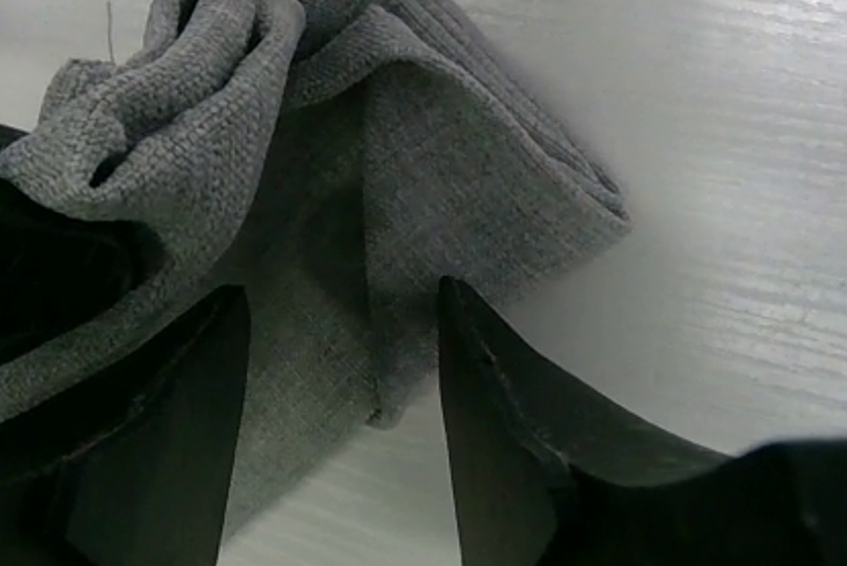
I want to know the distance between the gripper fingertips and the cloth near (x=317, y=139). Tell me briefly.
Distance from the fingertips to the cloth: 3 centimeters.
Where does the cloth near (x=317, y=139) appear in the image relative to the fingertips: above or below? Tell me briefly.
The cloth near (x=317, y=139) appears above the fingertips in the image.
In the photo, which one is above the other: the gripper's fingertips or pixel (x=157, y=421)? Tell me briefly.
In the photo, the gripper's fingertips are above pixel (x=157, y=421).
